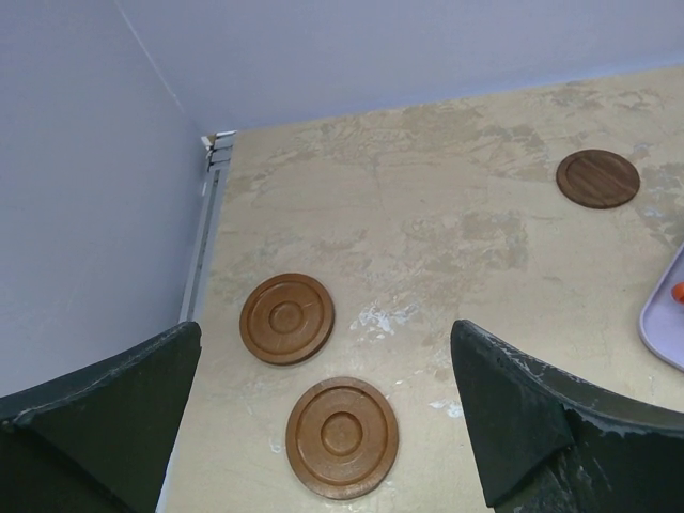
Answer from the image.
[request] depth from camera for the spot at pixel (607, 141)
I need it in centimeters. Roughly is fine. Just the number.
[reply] 52
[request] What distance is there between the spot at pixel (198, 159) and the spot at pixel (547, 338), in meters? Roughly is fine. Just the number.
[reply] 0.56
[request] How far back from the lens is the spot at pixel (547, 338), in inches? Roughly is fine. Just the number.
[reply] 16
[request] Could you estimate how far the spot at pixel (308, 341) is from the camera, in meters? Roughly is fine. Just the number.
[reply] 0.45
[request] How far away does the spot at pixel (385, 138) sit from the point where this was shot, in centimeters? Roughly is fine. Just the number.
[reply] 60
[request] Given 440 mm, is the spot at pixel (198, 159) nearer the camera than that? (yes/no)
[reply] No
